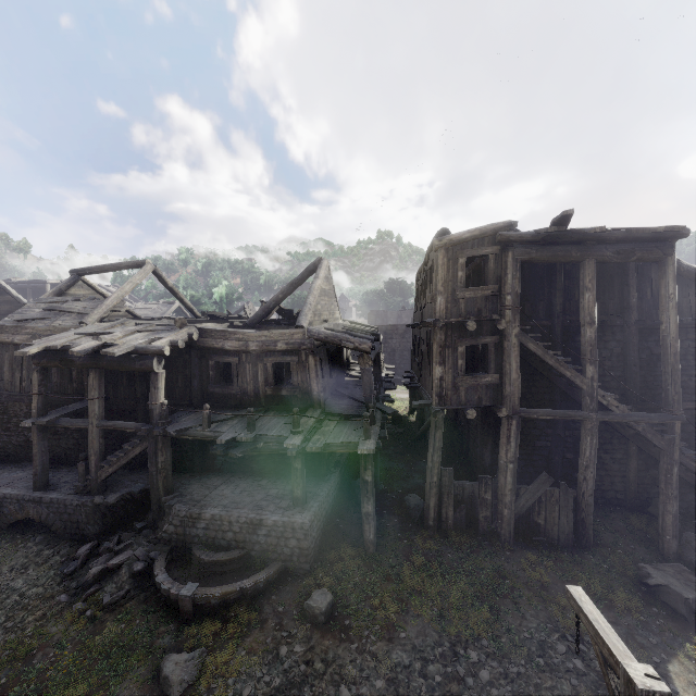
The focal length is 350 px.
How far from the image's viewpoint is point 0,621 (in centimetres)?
911

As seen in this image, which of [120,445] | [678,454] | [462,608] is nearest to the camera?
[462,608]

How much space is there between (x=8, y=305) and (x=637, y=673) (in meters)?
36.1

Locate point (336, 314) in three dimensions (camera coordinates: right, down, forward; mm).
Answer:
(-644, -1871, 19625)

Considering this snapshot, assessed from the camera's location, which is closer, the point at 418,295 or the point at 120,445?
the point at 120,445

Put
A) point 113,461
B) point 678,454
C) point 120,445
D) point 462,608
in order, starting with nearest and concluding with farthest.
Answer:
1. point 462,608
2. point 678,454
3. point 113,461
4. point 120,445

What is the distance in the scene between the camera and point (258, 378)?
43.7 ft

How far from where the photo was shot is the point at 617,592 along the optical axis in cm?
944

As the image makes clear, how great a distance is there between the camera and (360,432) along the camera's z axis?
444 inches

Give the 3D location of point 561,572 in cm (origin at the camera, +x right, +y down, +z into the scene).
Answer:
(609, 640, 992)

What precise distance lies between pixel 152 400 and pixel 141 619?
5.93m

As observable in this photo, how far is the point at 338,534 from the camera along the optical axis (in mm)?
11500

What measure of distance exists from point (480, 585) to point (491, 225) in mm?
10533

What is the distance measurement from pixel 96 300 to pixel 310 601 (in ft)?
51.9

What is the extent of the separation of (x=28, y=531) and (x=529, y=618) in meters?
15.9

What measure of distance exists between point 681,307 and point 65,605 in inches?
845

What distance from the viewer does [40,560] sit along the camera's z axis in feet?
35.8

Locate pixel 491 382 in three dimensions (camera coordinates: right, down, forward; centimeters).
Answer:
(457, 109, 1112)

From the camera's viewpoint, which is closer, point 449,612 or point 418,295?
point 449,612

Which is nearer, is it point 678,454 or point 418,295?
point 678,454

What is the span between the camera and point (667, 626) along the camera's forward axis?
8.55 metres

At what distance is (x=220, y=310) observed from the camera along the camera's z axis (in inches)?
2041

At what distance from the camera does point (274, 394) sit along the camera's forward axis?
43.1 ft
